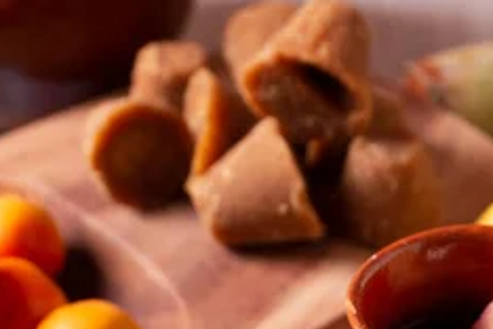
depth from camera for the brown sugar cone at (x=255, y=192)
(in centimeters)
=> The brown sugar cone at (x=255, y=192) sits 70.2cm from the camera.
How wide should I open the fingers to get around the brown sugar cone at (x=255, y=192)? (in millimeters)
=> Side to side, the width of the brown sugar cone at (x=255, y=192) is about 43mm.
